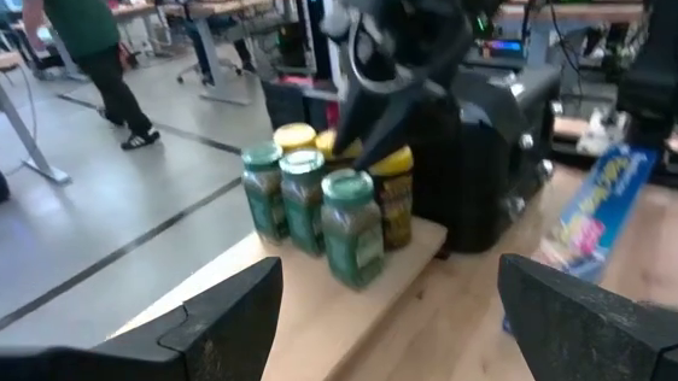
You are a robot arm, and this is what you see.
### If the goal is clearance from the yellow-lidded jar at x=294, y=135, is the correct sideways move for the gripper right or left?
right

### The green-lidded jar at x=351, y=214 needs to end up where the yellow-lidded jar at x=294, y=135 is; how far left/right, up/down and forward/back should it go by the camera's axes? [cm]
left: 6.3 cm, up: 8.5 cm, forward: 8.7 cm

